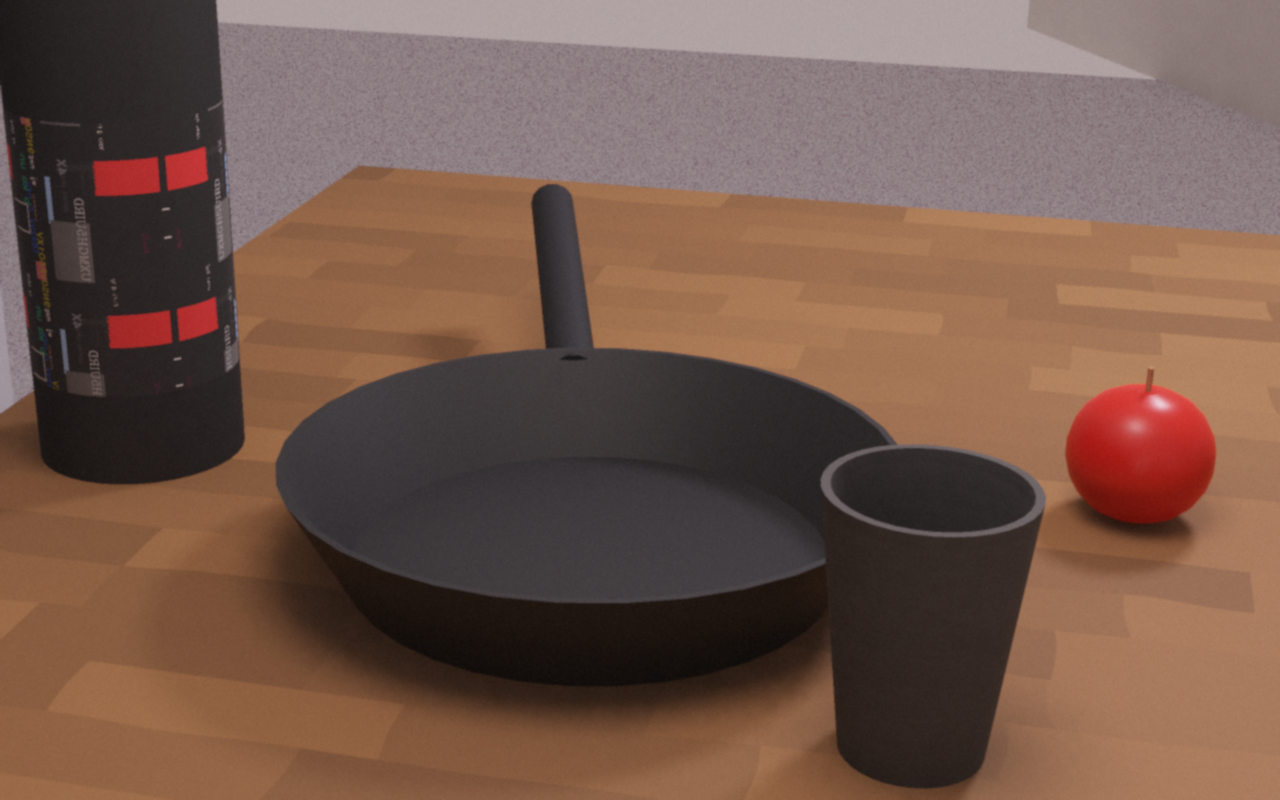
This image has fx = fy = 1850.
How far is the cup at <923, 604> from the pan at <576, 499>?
About 24.6 centimetres.

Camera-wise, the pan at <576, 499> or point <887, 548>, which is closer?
Point <887, 548>.

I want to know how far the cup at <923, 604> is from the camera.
About 54.9 centimetres.

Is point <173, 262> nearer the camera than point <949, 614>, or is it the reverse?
Point <949, 614>.

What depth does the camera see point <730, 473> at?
About 79.1 centimetres.

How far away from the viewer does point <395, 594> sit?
About 62.4 centimetres.

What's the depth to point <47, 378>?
About 77.5 centimetres.

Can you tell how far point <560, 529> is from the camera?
About 74.0 centimetres.

